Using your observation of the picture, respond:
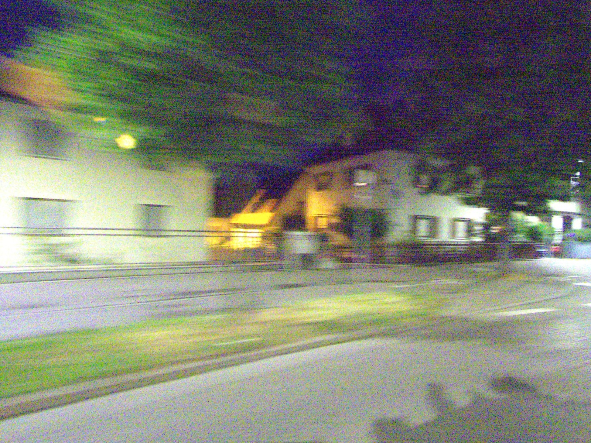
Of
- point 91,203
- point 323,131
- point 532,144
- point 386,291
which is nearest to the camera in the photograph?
point 323,131

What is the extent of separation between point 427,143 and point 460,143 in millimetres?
4182

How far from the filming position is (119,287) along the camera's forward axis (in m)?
7.76

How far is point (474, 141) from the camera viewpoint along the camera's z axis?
12.1 metres

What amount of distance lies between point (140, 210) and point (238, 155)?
499 inches

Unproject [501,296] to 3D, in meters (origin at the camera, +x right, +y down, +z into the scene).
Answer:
(4.73, 1.65, 8.33)

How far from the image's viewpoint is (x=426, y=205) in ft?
73.9

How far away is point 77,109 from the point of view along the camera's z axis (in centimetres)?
419

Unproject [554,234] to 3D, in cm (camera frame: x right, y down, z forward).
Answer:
(1986, 96, 2779)

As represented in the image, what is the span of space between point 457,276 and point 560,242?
1707 centimetres

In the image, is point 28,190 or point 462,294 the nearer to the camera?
point 462,294

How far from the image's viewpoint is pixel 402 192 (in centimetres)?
2145

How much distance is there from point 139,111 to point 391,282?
789 cm

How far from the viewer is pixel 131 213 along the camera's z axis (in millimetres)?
15518

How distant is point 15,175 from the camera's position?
13.3 metres

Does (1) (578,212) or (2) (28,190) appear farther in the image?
(1) (578,212)

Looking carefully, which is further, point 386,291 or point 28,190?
point 28,190

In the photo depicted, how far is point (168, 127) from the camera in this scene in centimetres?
412

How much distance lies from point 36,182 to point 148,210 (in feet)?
13.5

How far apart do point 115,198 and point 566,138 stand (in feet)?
55.0

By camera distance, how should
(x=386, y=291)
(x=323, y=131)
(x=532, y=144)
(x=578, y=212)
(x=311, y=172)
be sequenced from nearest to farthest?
(x=323, y=131) < (x=386, y=291) < (x=532, y=144) < (x=311, y=172) < (x=578, y=212)

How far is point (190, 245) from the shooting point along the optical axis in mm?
17009

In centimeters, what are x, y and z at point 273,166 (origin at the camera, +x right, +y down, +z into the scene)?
(-30, -74, 512)
